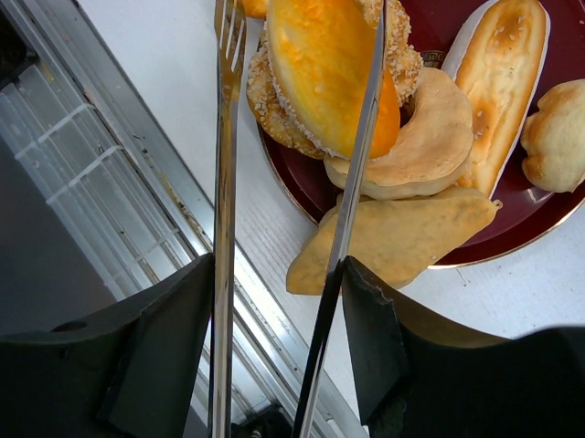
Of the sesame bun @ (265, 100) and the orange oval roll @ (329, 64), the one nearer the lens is the orange oval roll.
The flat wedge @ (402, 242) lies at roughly 0.25 meters from the camera.
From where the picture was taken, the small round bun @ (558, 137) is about 0.25 meters away.
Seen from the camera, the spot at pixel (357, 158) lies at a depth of 0.15 meters.
